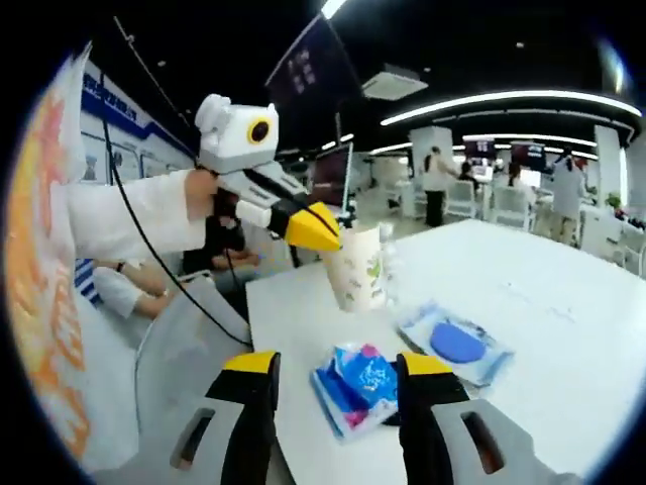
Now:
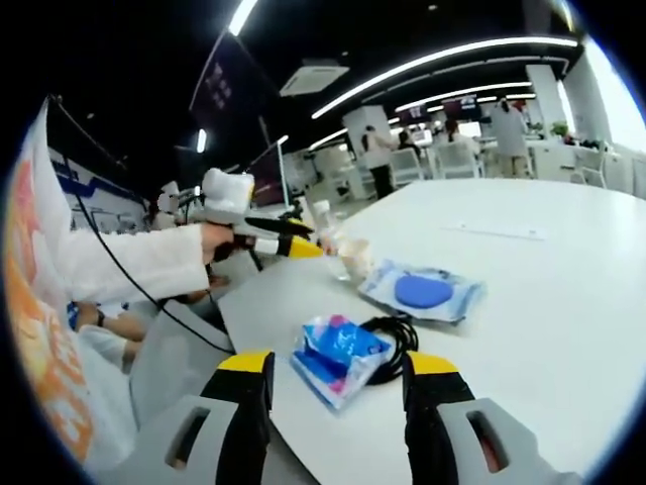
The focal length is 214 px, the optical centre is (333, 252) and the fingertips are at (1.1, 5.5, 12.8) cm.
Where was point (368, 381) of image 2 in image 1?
[383, 421]
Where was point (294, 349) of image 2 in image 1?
[317, 365]
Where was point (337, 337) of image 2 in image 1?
[365, 369]
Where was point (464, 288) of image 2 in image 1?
[496, 353]
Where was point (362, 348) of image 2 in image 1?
[388, 387]
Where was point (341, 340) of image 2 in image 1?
[369, 373]
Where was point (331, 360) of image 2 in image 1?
[355, 392]
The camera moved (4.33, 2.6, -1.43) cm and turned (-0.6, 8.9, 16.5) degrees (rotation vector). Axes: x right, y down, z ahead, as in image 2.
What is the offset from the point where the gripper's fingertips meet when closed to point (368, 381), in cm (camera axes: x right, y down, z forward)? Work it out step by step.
Match in image 1: (383, 421)
Lens distortion: too large to triangulate
Depth ≈ 22.9 cm
Right of the camera ≈ 4.3 cm
Down from the camera ≈ 16.1 cm
Offset = (right, down, depth) - fingertips = (4.3, 16.1, 22.9) - (1.1, 5.5, 12.8) = (3.2, 10.6, 10.1) cm
Is that point where the fingertips would close? no
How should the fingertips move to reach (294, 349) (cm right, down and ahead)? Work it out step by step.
Match in image 1: (317, 365)
Lens distortion: too large to triangulate
Depth ≈ 33.0 cm
Right of the camera ≈ -6.7 cm
Down from the camera ≈ 16.3 cm
Offset = (right, down, depth) - fingertips = (-6.7, 16.3, 33.0) - (1.1, 5.5, 12.8) = (-7.8, 10.8, 20.2) cm
Is that point where the fingertips would close? no
